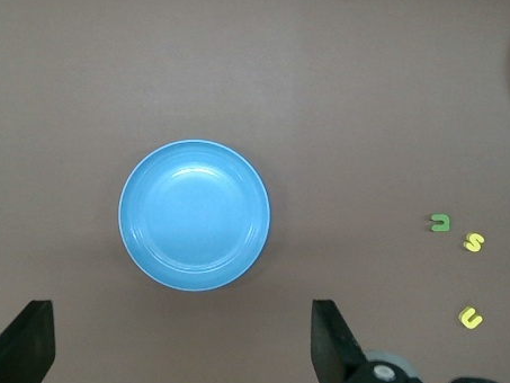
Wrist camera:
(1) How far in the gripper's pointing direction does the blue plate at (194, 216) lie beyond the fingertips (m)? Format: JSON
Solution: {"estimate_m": 0.417}
